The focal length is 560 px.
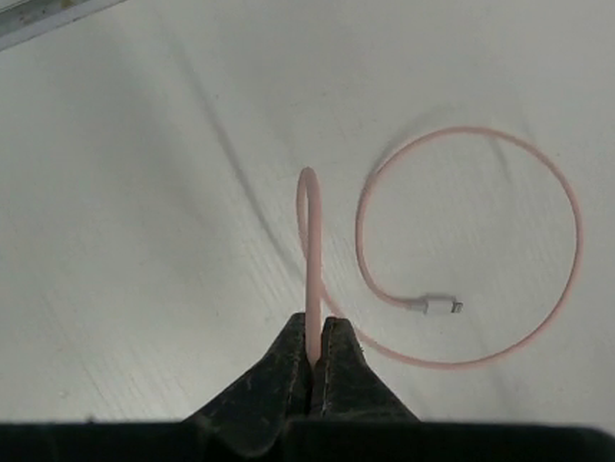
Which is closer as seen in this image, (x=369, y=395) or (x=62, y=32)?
(x=369, y=395)

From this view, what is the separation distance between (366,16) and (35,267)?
196 mm

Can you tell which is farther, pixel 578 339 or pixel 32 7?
pixel 578 339

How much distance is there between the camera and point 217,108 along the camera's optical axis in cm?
27.2

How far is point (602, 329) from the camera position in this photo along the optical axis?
0.326 meters

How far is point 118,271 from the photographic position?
0.271 meters

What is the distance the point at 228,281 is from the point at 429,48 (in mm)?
155

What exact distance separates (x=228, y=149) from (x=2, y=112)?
0.098 meters

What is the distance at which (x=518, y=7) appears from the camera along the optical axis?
29.3cm

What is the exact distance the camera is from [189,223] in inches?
10.83

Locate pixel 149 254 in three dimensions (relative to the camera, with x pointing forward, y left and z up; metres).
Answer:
(0.273, 0.075, -0.012)

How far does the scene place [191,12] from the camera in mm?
265

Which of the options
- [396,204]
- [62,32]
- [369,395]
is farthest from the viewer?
[396,204]

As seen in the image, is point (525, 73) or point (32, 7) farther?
point (525, 73)

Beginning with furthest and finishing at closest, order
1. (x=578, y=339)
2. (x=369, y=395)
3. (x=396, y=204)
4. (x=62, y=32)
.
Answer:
(x=578, y=339) → (x=396, y=204) → (x=62, y=32) → (x=369, y=395)

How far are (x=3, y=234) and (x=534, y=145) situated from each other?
26.8 centimetres

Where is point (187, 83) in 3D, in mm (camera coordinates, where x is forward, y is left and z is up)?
(268, 55, 67)

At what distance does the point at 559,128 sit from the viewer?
0.306 m

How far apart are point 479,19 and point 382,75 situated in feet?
0.198

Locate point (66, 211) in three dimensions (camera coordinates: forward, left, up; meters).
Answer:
(0.265, 0.110, 0.008)

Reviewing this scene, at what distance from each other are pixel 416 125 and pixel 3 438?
0.275 metres

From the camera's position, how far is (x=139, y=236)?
0.271m

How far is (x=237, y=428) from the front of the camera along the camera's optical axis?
75 mm
